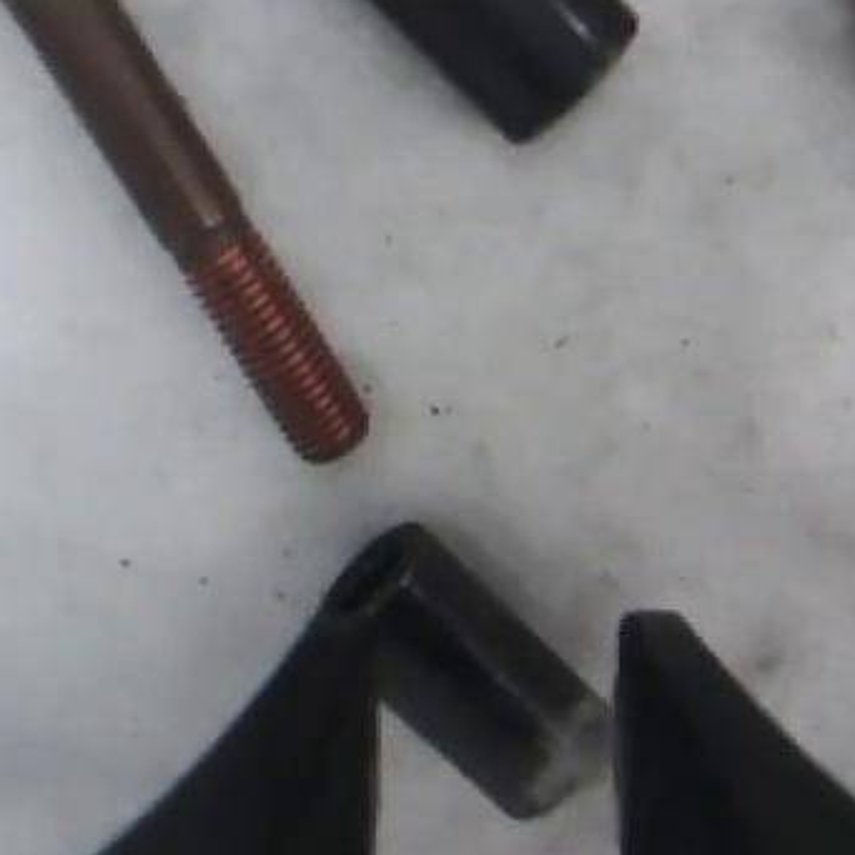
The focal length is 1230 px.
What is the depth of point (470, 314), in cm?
13.8
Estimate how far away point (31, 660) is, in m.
0.15
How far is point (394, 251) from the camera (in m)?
0.14
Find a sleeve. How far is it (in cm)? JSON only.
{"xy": [475, 698], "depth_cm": 13.8}
